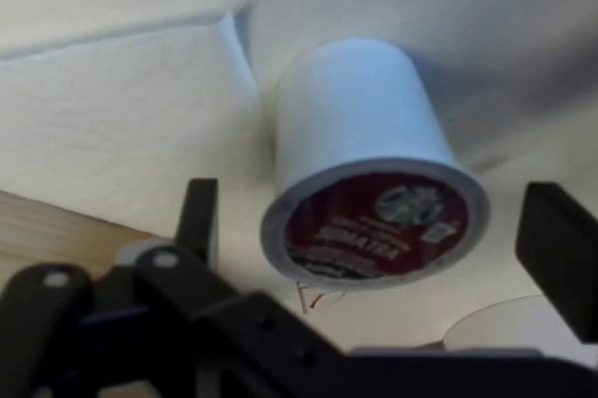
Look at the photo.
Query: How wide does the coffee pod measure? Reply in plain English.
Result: About 4.4 cm across.
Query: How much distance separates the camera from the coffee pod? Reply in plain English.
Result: 13.4 cm, roughly.
